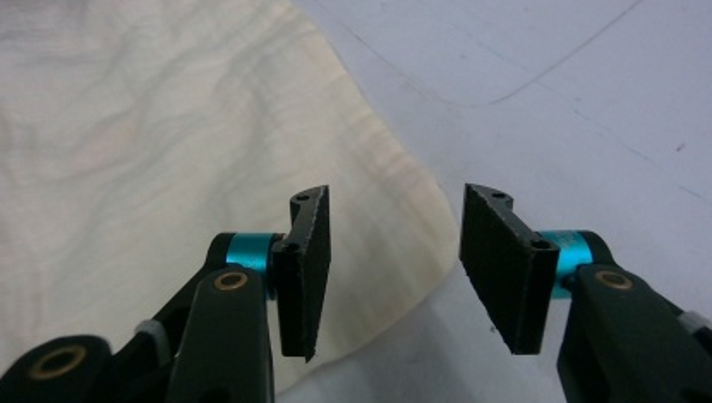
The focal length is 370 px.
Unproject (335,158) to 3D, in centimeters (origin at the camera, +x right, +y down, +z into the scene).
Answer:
(-0.8, -1.7, 14.9)

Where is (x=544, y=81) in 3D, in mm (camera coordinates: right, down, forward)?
(78, -49, 152)

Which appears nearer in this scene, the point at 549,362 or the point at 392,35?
the point at 549,362

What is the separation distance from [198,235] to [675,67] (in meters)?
0.199

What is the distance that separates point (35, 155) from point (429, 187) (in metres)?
0.180

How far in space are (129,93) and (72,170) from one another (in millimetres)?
45

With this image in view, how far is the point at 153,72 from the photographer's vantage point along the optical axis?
0.185 m

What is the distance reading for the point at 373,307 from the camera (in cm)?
12.2

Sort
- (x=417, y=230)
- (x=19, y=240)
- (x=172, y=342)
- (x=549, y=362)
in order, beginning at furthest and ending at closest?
(x=19, y=240), (x=417, y=230), (x=549, y=362), (x=172, y=342)

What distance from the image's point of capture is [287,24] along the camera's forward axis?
0.187 metres

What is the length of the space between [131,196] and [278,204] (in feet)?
0.213

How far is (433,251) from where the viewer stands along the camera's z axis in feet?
0.419

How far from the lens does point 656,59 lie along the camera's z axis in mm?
150

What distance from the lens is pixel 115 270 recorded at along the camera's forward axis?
0.141 m

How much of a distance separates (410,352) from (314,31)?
151 millimetres

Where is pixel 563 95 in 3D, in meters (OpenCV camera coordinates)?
(0.083, -0.043, 0.148)

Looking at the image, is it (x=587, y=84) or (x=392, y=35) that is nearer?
(x=587, y=84)

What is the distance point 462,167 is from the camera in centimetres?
14.0

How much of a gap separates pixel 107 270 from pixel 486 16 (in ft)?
0.637

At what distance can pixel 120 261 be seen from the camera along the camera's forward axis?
0.466 feet

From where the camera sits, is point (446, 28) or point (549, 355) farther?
point (446, 28)

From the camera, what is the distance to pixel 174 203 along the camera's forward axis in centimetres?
15.0

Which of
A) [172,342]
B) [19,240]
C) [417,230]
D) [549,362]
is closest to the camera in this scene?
[172,342]
